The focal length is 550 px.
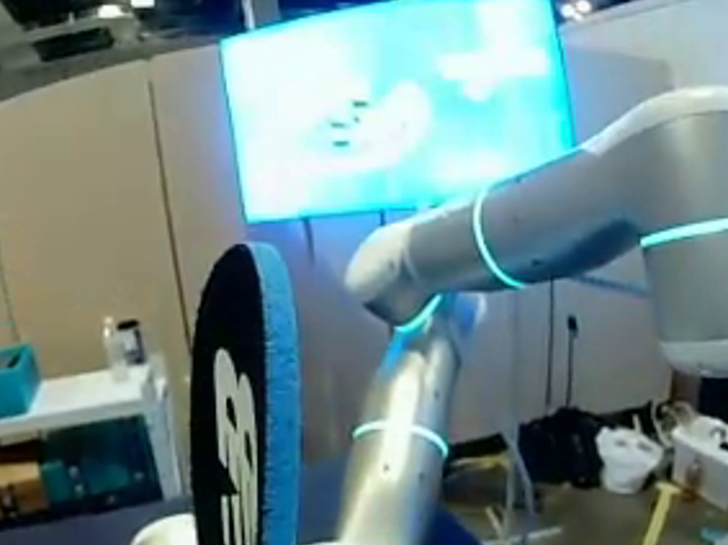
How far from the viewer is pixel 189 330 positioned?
6.592 feet

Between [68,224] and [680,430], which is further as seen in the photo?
[680,430]

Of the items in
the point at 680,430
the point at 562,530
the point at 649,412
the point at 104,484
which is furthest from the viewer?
the point at 649,412

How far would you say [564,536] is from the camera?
1782 mm

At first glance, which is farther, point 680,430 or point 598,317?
point 598,317

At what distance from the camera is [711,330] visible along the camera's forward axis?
0.285 meters

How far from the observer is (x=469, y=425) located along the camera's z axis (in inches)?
93.59

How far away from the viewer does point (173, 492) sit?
164.2 cm

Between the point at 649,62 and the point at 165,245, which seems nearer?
the point at 165,245

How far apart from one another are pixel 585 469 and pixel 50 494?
2.111 m

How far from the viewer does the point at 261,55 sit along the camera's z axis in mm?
1611

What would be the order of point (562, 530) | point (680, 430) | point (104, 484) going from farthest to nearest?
point (680, 430) > point (562, 530) > point (104, 484)

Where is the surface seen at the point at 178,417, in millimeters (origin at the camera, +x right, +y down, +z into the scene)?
(-713, 553, 1959)

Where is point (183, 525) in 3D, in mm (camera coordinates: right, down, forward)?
(-136, 193, 368)

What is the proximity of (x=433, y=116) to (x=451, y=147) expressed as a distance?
10.1cm

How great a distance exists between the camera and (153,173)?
1.924m

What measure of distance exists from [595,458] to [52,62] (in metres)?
7.336

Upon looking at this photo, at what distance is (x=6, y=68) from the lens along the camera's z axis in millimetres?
5791

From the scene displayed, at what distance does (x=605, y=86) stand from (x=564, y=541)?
1953 mm

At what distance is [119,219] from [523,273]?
1.805 m

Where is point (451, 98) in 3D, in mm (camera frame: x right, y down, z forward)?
(255, -494, 1477)

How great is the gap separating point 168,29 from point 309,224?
5.553 m

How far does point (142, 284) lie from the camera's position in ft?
6.404
